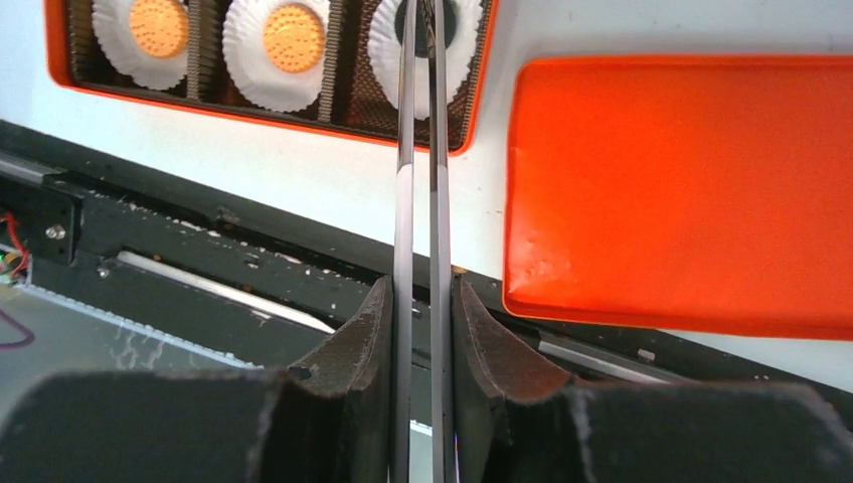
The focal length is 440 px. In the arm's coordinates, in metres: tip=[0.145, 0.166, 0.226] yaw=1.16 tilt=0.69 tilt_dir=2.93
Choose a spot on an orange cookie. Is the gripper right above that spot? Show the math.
Orange cookie: at (294, 37)
Where the gripper would land: (470, 205)
Gap right in the image ≈ -0.136 m
Gap up in the image ≈ 0.129 m
Image right, in the arm's axes = (cos(yaw), sin(yaw)) = (cos(1.16), sin(1.16)) = (0.399, 0.917)
Image up, in the arm's axes = (-sin(yaw), cos(yaw)) = (-0.917, 0.399)
Move = gap right * image right + gap up * image up = -0.136 * (0.399, 0.917) + 0.129 * (-0.917, 0.399) = (-0.173, -0.073) m
Goal = tip + move = (0.145, 0.166) + (-0.173, -0.073) = (-0.028, 0.093) m
Distance to move = sqrt((-0.173)^2 + (-0.073)^2) = 0.188 m
Lined up (within 0.02 m)? 0.188 >= 0.02, so no
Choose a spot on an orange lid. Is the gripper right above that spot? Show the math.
Orange lid: at (679, 163)
Where the gripper would land: (470, 205)
Gap right in the image ≈ 0.157 m
Gap up in the image ≈ 0.036 m
Image right, in the arm's axes = (cos(yaw), sin(yaw)) = (cos(1.16), sin(1.16)) = (0.399, 0.917)
Image up, in the arm's axes = (-sin(yaw), cos(yaw)) = (-0.917, 0.399)
Move = gap right * image right + gap up * image up = 0.157 * (0.399, 0.917) + 0.036 * (-0.917, 0.399) = (0.030, 0.158) m
Goal = tip + move = (0.145, 0.166) + (0.030, 0.158) = (0.175, 0.324) m
Distance to move = sqrt(0.030^2 + 0.158^2) = 0.161 m
Lined up (within 0.02 m)? 0.161 >= 0.02, so no
